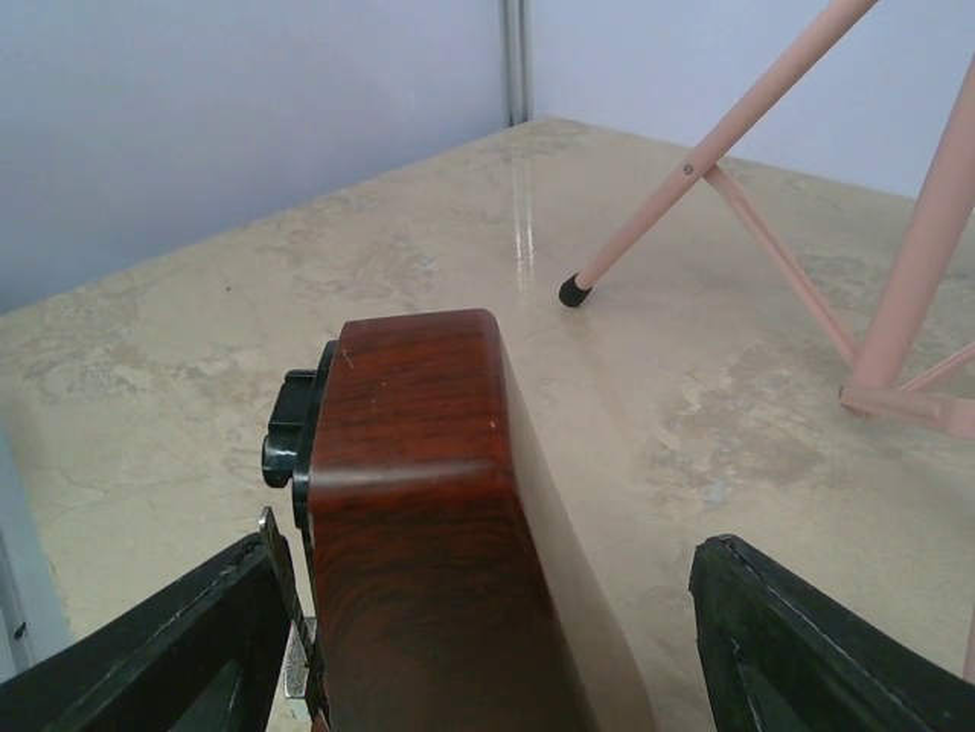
Q1. How far to the left or right of where the gripper is pointing is the pink stand seen at (942, 209)?
a) right: 0.173 meters
b) left: 0.173 meters
A1. a

Q2. How far to the left or right of where the gripper is pointing is the pink leg seen at (814, 41)?
a) right: 0.129 meters
b) left: 0.129 meters
A2. a

Q3. Approach-axis distance from fingertips to the pink stand seen at (942, 209), please.
a) 0.064 meters
b) 0.102 meters
c) 0.161 meters
d) 0.256 meters
A3. c

Q4. Along the approach vector, what's the offset from the TCP to the pink leg seen at (814, 41)?
a) 0.202 meters
b) 0.298 meters
A4. a

Q5. In the camera's picture, would you move the gripper up or down to point at the pink stand seen at (942, 209)?
a) up
b) down
A5. a

